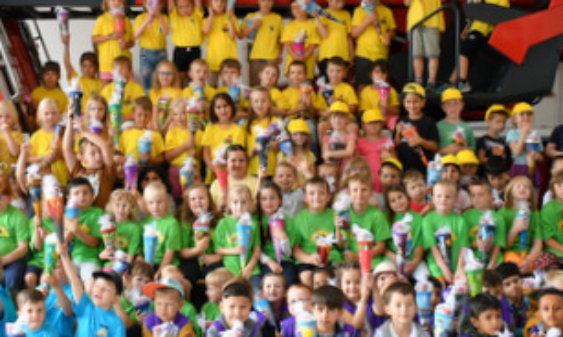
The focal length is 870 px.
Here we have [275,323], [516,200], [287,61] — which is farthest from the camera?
[287,61]

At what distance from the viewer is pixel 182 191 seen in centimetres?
743

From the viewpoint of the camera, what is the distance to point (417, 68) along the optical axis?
8594 mm

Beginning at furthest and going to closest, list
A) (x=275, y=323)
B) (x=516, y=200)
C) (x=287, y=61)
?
(x=287, y=61), (x=516, y=200), (x=275, y=323)

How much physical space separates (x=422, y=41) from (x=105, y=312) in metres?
4.31

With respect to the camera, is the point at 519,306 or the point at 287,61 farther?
the point at 287,61

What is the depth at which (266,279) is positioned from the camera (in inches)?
238

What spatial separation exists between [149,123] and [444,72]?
308 cm

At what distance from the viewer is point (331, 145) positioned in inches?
297

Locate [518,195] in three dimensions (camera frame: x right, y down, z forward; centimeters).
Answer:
(187, 20, 707)

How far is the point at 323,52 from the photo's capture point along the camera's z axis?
8593 mm

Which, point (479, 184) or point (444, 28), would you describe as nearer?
point (479, 184)

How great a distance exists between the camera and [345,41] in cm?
860

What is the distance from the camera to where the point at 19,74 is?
362 inches

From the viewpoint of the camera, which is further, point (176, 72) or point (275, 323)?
point (176, 72)

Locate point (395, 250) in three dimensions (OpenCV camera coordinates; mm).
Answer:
(857, 613, 6732)

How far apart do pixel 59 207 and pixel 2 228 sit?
1.76ft

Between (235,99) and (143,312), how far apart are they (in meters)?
2.61

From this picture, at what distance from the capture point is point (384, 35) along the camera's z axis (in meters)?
8.65

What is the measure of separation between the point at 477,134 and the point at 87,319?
4.35m

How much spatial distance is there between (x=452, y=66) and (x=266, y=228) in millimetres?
3117

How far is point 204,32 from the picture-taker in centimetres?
865

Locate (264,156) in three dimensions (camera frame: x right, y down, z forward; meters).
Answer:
(-0.14, -0.10, 7.36)
